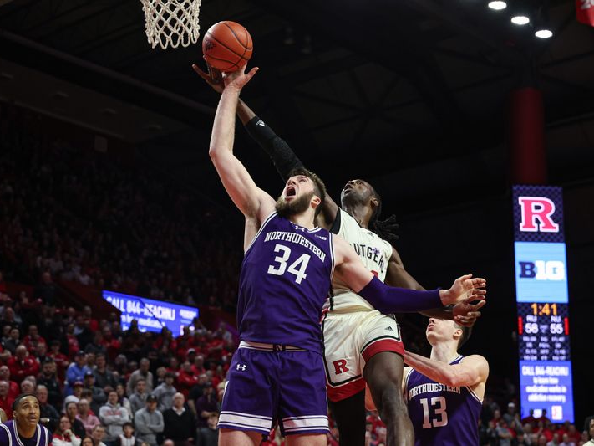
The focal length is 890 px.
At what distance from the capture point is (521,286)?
698 inches

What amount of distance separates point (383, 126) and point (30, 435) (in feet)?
66.3

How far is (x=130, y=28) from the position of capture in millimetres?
23296

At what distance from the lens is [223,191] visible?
31007 mm

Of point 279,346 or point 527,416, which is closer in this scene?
point 279,346

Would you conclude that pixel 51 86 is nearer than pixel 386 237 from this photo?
No

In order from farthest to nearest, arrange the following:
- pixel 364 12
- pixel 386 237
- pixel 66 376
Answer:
1. pixel 364 12
2. pixel 66 376
3. pixel 386 237

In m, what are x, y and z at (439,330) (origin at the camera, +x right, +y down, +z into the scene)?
(1.01, 0.76, 6.31)

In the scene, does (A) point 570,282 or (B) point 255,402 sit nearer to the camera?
(B) point 255,402

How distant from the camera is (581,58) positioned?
2276 cm

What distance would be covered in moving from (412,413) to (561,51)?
18.7 meters

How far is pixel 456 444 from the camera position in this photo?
5721 mm

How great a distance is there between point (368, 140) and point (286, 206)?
891 inches

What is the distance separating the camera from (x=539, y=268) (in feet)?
58.7

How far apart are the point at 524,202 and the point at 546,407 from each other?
4.14m

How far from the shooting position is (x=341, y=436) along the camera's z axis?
17.6 feet

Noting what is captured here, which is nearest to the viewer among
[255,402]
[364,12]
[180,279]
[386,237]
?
[255,402]

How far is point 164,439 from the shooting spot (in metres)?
13.5

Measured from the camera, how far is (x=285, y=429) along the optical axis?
437cm

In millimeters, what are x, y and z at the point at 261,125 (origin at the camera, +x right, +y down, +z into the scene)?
(-218, -589, 5390)

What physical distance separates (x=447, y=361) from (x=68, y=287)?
1618 centimetres

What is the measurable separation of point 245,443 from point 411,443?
1.11 m

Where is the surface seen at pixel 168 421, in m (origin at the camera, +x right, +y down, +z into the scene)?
(-1.98, 3.05, 13.70)
